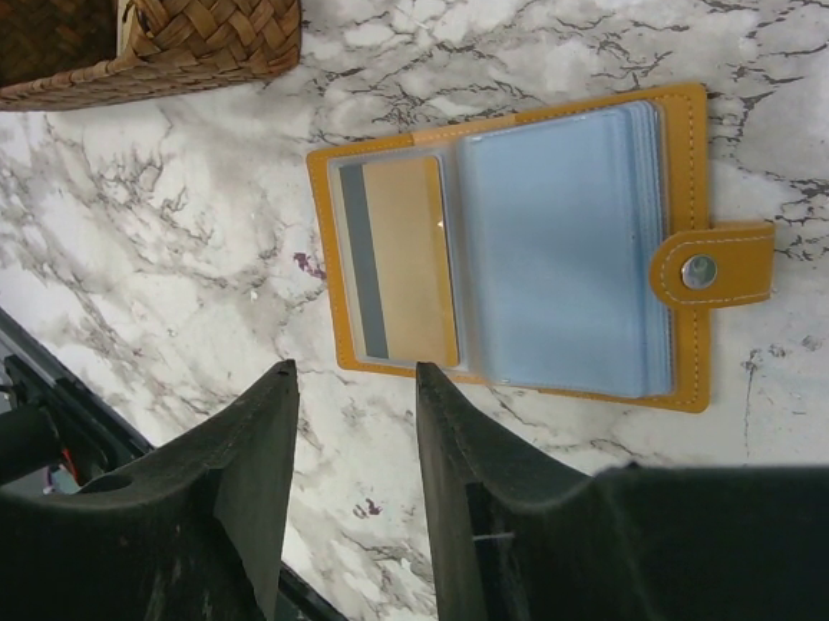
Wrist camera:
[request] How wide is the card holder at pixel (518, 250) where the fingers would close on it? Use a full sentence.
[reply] The width of the card holder at pixel (518, 250) is 0.100 meters.
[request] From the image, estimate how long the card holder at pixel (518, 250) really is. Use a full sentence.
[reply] Along its longest axis, the card holder at pixel (518, 250) measures 0.173 meters.
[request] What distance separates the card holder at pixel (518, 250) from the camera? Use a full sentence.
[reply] The z-distance from the camera to the card holder at pixel (518, 250) is 0.198 meters.
